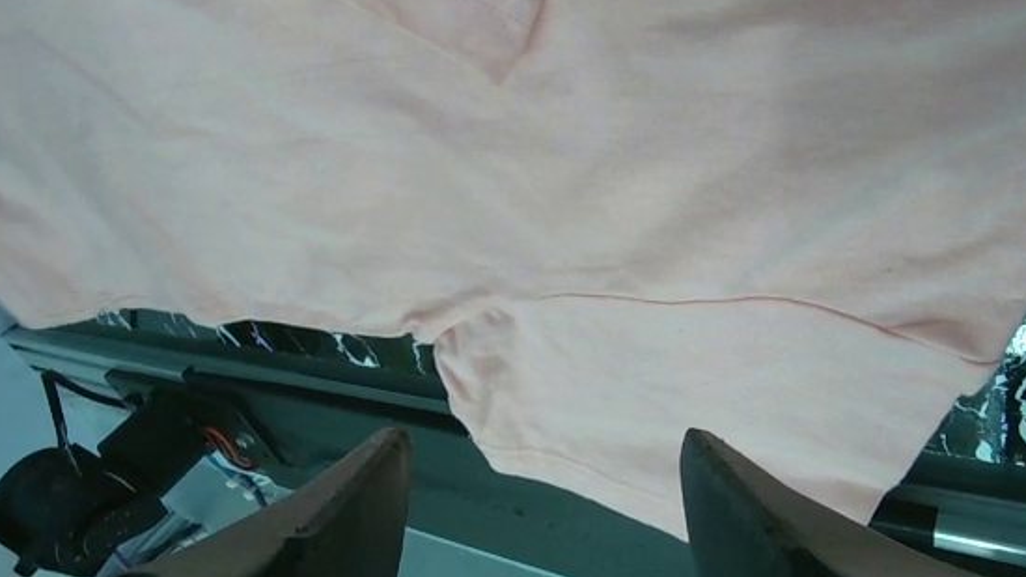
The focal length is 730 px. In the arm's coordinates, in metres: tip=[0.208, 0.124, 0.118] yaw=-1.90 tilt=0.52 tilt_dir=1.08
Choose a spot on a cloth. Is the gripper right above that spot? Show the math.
Cloth: pixel (737, 165)
Where the gripper would land: (725, 183)
Gap right in the picture ~ 0.003 m
Gap up in the picture ~ 0.006 m
Picture right, in the arm's axes = (cos(yaw), sin(yaw)) = (cos(-1.90), sin(-1.90)) = (-0.323, -0.946)
Picture up, in the arm's axes = (-sin(yaw), cos(yaw)) = (0.946, -0.323)
Move = gap right * picture right + gap up * picture up = 0.003 * (-0.323, -0.946) + 0.006 * (0.946, -0.323) = (0.005, -0.005) m
Target = tip + move = (0.208, 0.124) + (0.005, -0.005) = (0.213, 0.119) m
Length of the move = sqrt(0.005**2 + (-0.005)**2) = 0.007 m
Lined up (within 0.02 m)? 0.007 < 0.02, so yes
